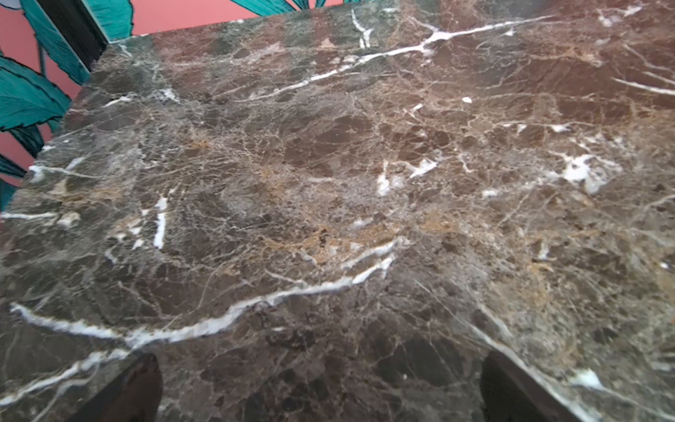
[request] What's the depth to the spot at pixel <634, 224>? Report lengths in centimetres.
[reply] The depth is 17.9 cm.
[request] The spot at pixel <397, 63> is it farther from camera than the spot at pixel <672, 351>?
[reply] yes
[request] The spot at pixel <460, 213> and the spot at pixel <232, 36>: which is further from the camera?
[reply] The spot at pixel <232, 36> is deeper.
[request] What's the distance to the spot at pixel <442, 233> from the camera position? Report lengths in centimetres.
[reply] About 18.7 cm from the camera.
